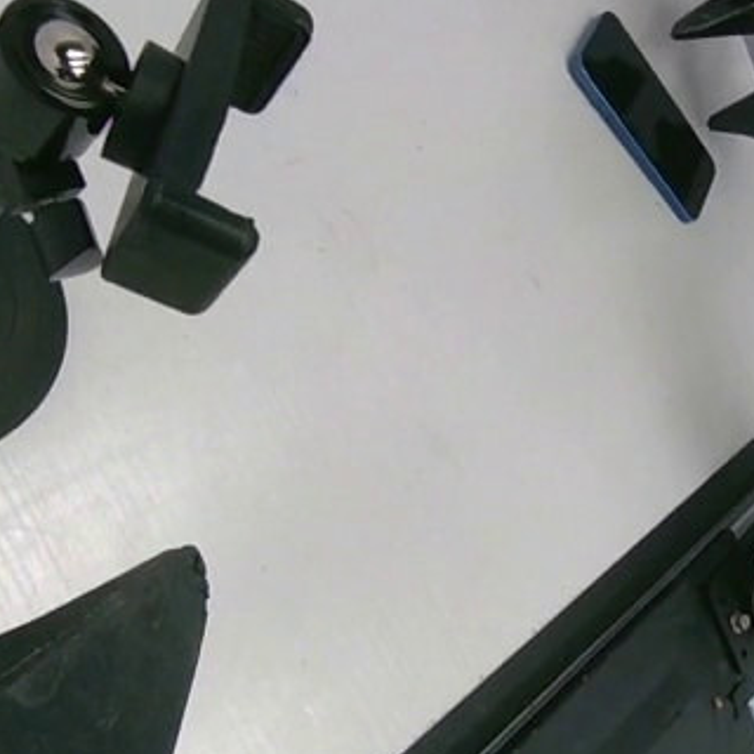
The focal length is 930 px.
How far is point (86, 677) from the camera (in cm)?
10.6
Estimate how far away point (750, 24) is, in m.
0.599
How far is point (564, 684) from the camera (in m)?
0.503
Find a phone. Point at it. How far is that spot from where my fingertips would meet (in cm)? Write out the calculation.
Where the fingertips would meet: at (479, 569), depth ≈ 14.9 cm
Phone: at (606, 64), depth ≈ 61.5 cm
Ahead = object depth - fingertip depth = 61.5 - 14.9 = 46.6 cm
Right of the fingertips ≈ 8.0 cm
Down from the fingertips ≈ -28.3 cm
Straight-line distance = √(ahead² + right² + down²) = √(46.6² + 8.0² + (-28.3)²) = 55.1 cm
